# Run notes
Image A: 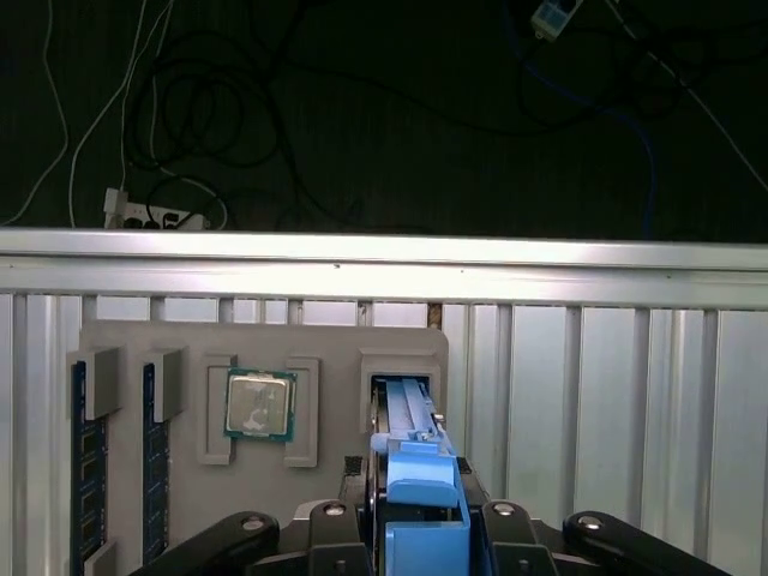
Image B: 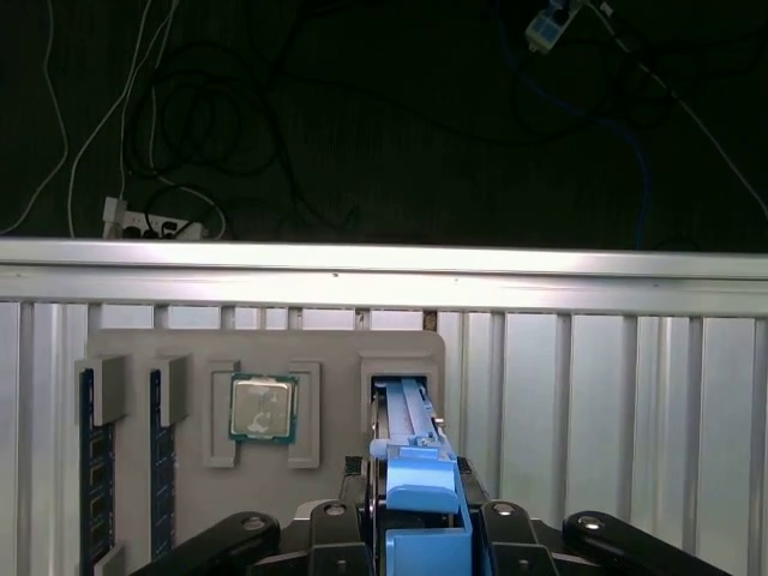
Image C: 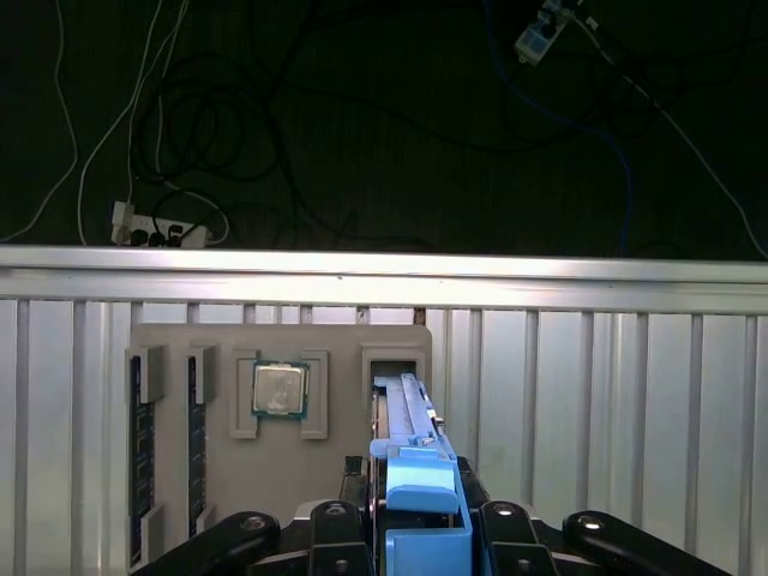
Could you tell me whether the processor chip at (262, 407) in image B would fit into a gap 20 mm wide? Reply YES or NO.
NO
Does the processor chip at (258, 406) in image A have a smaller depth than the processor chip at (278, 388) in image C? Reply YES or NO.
YES
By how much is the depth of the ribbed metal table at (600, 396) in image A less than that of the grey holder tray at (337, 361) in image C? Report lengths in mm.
53
